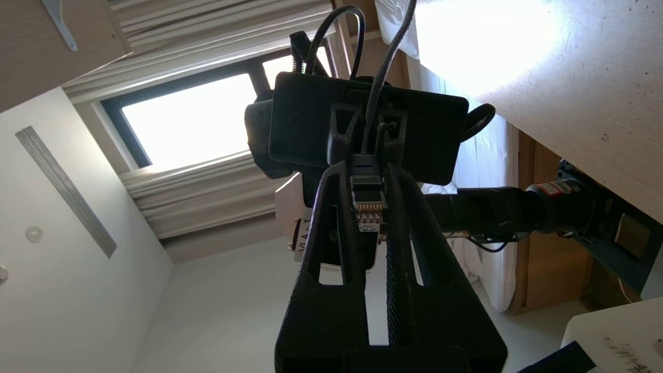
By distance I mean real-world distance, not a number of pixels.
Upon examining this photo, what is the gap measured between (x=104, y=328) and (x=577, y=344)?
3273mm

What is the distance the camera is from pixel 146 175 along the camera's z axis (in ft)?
11.232

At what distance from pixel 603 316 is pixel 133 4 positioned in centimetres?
315.9

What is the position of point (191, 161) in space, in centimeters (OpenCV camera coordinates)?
(-133.6, -24.1, 344.0)

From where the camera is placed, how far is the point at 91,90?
2909 mm

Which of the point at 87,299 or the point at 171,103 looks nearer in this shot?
the point at 87,299

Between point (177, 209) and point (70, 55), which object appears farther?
point (177, 209)

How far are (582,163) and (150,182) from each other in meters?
3.580

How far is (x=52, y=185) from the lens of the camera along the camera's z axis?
260.9 centimetres

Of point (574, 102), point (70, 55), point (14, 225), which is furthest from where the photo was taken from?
point (14, 225)

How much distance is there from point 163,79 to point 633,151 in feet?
10.739

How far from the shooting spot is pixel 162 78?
299.2 centimetres

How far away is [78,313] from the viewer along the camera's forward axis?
100.94 inches

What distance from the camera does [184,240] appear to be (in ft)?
12.496

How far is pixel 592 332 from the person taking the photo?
1.014 feet

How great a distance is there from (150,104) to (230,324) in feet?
6.679

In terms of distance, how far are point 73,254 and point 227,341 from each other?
1.303m

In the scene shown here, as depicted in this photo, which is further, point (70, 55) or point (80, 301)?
point (80, 301)

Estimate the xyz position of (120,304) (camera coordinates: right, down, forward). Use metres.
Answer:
(-1.749, 0.976, 2.983)

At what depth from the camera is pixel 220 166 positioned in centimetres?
337.4

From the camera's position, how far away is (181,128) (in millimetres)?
3350

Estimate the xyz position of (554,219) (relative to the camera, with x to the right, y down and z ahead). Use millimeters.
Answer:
(365, 54, 580)

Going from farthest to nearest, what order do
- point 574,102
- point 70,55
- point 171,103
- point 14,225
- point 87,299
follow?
1. point 171,103
2. point 87,299
3. point 14,225
4. point 70,55
5. point 574,102
